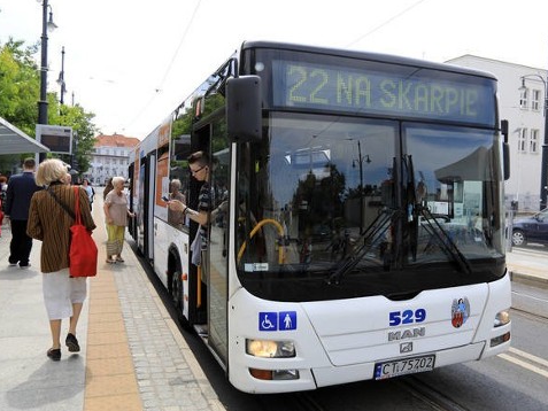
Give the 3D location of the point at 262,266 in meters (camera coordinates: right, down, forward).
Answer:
(-0.08, 0.41, 3.49)

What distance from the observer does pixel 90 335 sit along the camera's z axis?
5.35m

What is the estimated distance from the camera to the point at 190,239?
5380 mm

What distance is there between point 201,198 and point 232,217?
1138 mm

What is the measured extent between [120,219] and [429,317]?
771 centimetres

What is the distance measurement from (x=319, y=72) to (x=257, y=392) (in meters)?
2.26

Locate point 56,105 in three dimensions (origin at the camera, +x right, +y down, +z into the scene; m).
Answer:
(-12.55, -5.81, 29.71)

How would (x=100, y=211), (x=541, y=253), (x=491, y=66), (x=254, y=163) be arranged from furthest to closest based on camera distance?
(x=491, y=66)
(x=100, y=211)
(x=541, y=253)
(x=254, y=163)

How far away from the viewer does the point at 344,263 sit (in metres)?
3.59

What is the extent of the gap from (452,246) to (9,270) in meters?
7.57

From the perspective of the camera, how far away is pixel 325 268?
11.7 feet

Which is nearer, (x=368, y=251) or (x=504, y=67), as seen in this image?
(x=368, y=251)

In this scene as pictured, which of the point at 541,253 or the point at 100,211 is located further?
the point at 100,211

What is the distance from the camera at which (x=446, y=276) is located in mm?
3900

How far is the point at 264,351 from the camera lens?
3455 mm

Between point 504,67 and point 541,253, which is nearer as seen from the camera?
point 541,253

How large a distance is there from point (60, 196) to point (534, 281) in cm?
937

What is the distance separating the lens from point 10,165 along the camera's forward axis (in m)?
26.3

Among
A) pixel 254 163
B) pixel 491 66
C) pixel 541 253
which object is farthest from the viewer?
pixel 491 66

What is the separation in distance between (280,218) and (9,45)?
31.2 metres

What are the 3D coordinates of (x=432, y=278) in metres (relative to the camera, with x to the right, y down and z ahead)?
(1.18, 0.54, 3.85)

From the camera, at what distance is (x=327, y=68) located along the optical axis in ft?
12.2

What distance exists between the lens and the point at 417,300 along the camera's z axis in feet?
12.3
